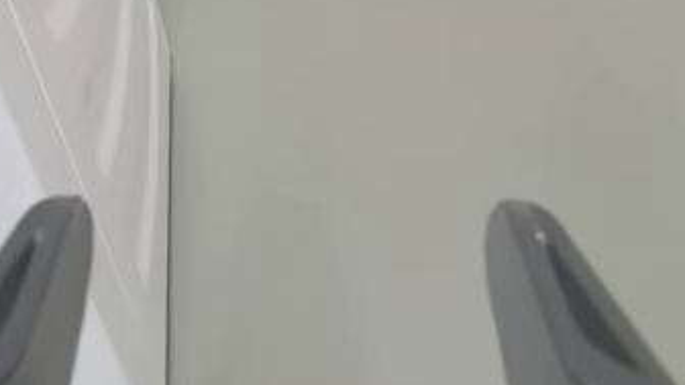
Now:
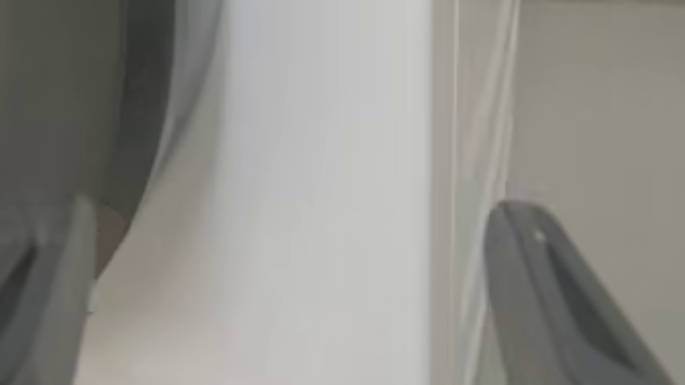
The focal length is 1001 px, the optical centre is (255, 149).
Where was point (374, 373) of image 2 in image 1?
[5, 224]
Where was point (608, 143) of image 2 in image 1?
[257, 4]
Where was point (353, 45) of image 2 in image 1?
out of view
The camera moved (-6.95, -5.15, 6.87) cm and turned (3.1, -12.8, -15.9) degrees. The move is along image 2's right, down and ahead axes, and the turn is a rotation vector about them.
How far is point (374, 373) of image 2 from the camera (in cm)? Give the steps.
Same point in image 1: (5, 224)
Lens distortion: small
Without the rotation = (5, 224) rotated by (-3.1, 12.8, 15.9) degrees = (212, 236)
Shift in x = 212 - 374 = -162 px
Pixels from centre = 212 - 255 = -43 px
Depth = (focal length * move right - pixels from centre * move ahead) / shift = (1001 * (-6.95) - (-43) * 6.87) / (-162) = (-6956.95 - (-295.41)) / (-162) = -6661.54 / (-162) = 41.1 cm
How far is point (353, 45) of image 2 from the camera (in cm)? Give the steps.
Same point in image 1: out of view, so can't triangulate
Estimated depth ~ 32.6 cm
